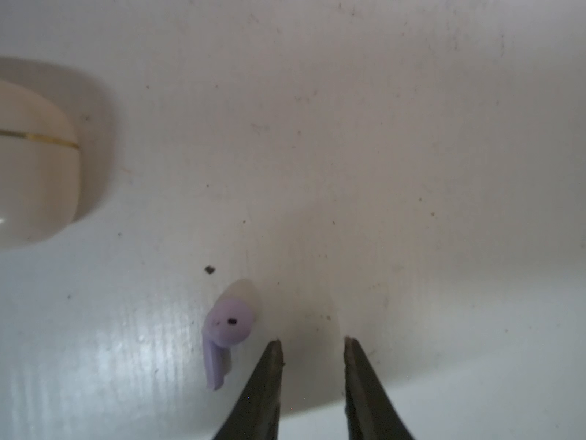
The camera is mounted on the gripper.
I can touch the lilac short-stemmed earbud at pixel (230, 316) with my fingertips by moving 3.2cm to the left, 1.3cm up and 0.6cm forward.
